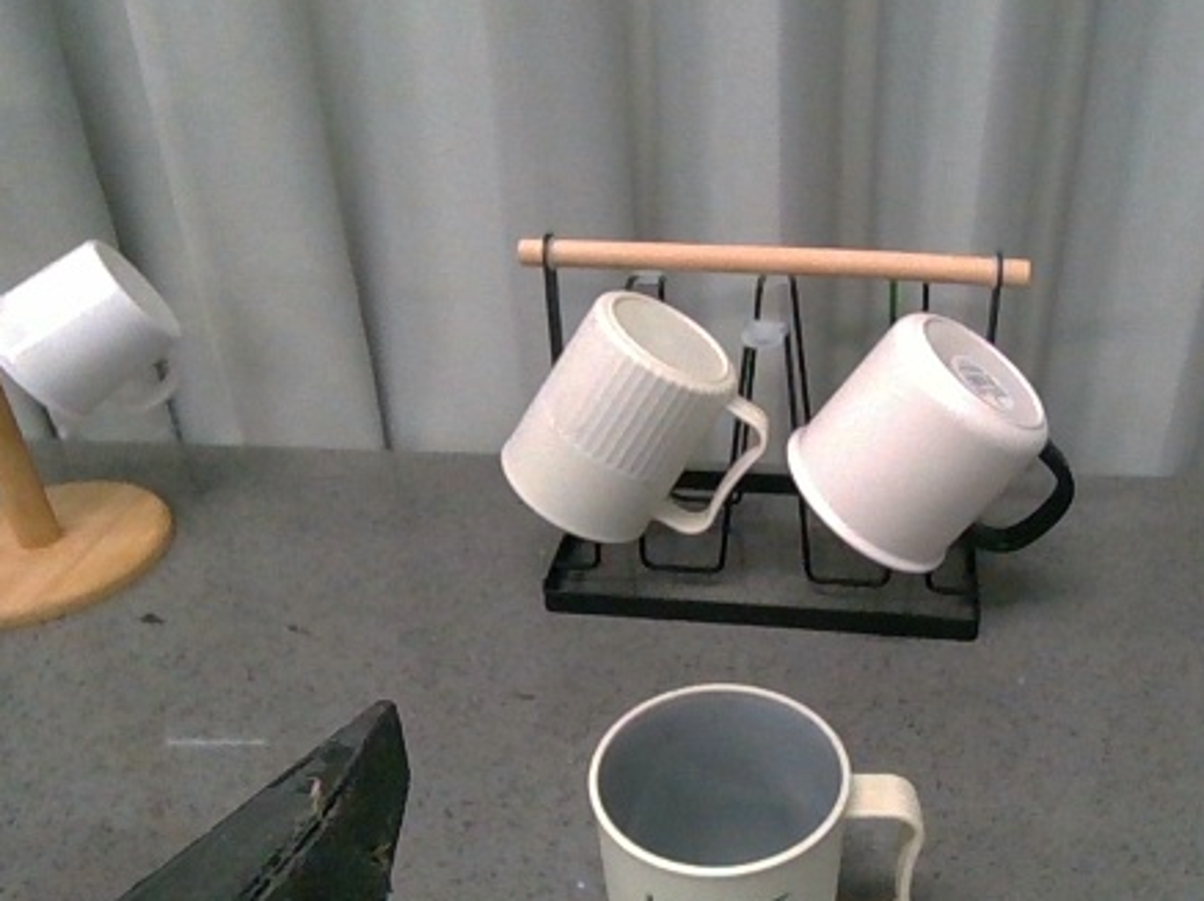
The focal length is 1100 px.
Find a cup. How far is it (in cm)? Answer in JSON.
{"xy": [728, 789], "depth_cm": 40.8}
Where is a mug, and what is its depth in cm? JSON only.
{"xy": [938, 422], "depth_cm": 46.7}
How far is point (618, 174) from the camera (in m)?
0.635
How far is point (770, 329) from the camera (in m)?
0.513
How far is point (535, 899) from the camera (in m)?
0.419
